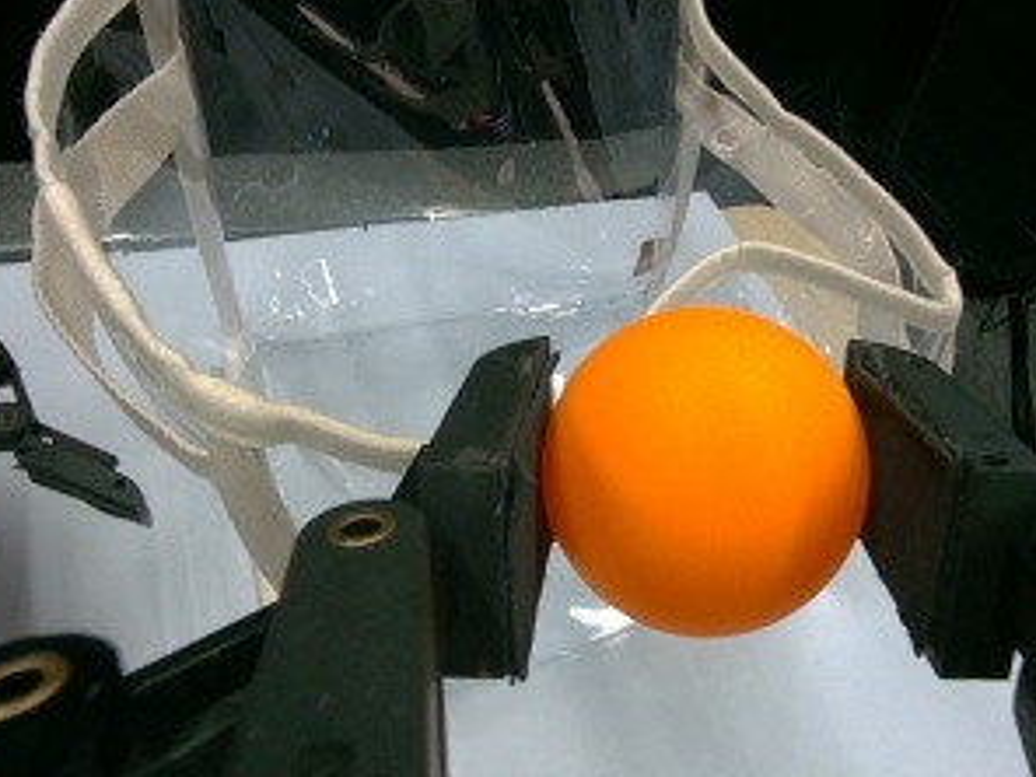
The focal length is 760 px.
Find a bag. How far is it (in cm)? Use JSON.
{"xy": [411, 152], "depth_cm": 37.2}
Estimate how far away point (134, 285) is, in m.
0.394
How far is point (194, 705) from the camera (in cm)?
6.1
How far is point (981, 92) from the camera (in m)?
1.357
